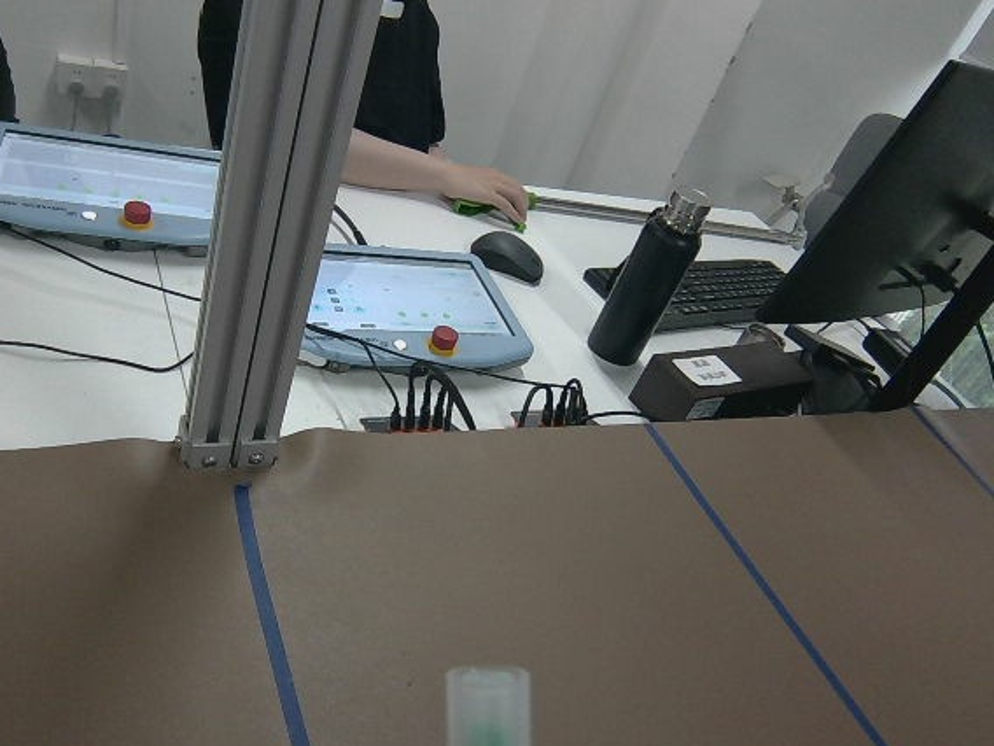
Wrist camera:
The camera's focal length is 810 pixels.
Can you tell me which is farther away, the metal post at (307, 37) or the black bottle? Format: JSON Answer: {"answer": "black bottle"}
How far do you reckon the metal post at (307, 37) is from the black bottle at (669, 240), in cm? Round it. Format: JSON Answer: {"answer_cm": 64}
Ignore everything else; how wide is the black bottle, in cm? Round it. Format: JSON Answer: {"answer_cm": 7}
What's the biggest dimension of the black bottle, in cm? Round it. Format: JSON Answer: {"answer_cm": 23}
